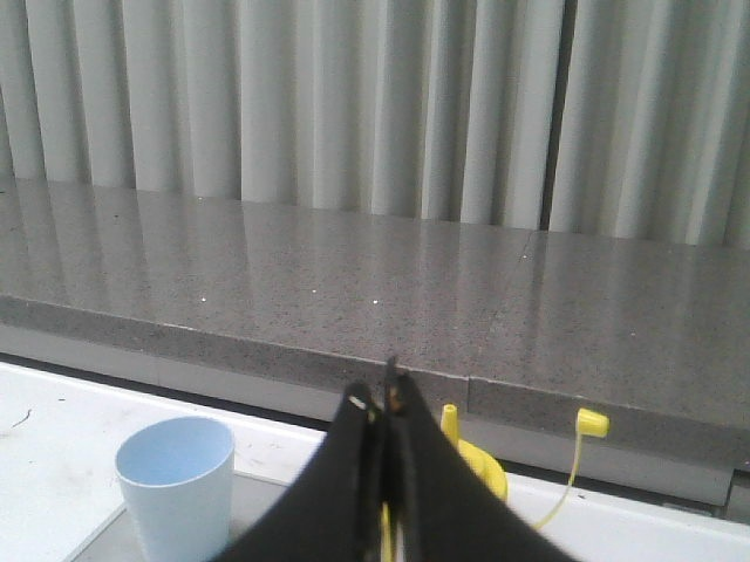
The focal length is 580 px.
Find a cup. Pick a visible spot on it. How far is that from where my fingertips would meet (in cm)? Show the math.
Where the fingertips would meet: at (386, 425), depth ≈ 11.7 cm
Cup: at (176, 465), depth ≈ 40.8 cm
Ahead = object depth − fingertip depth = 40.8 − 11.7 = 29.1 cm
Right of the fingertips ≈ -14.0 cm
Down from the fingertips ≈ 10.7 cm
Straight-line distance = √(ahead² + right² + down²) = √(29.1² + (-14.0)² + 10.7²) = 34.0 cm
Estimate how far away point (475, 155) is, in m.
1.074
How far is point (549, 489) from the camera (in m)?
0.533
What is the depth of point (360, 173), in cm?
119.6
